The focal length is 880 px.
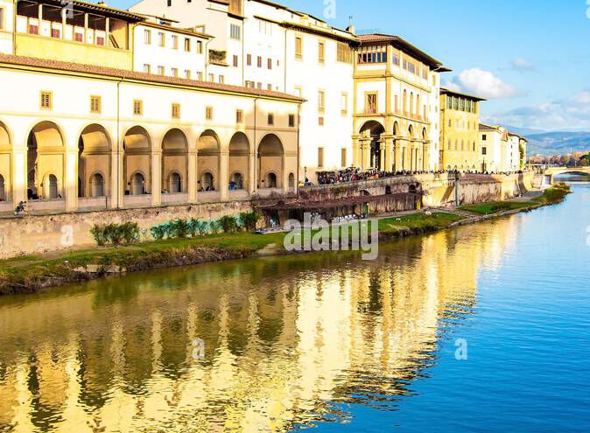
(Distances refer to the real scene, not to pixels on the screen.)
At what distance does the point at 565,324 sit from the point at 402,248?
26.9 m

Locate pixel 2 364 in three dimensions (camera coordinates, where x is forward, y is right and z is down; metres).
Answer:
(25.93, -8.54, 4.33)

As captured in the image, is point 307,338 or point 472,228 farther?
point 472,228

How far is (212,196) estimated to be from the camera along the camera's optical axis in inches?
2193

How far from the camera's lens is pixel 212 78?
6237 centimetres

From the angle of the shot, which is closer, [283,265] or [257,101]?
[283,265]

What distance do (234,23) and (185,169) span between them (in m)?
13.9

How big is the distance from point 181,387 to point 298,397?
10.7ft

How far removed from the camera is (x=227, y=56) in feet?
210

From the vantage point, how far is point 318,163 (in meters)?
76.9

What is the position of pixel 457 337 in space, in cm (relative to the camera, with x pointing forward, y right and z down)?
(2966, 553, 411)

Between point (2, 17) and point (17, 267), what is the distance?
592 inches

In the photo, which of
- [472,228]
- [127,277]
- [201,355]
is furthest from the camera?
[472,228]

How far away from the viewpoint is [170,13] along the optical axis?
64.0m

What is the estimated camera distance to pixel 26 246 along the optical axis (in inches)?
1638

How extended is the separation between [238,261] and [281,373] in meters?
24.1

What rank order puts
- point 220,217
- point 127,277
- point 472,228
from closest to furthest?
point 127,277, point 220,217, point 472,228

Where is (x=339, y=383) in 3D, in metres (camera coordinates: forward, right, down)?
(24.15, 1.22, 4.62)

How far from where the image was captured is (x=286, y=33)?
71632mm

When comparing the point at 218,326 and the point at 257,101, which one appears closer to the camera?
the point at 218,326

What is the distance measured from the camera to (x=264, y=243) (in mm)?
52911

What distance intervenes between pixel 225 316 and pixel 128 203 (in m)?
17.0

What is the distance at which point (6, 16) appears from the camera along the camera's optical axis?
153 feet
